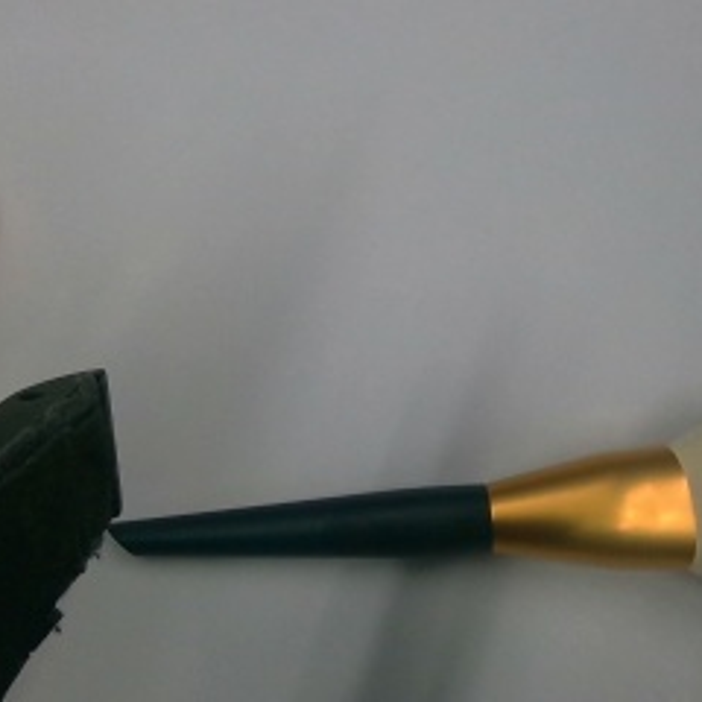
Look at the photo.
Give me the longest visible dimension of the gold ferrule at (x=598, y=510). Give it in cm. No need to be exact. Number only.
5
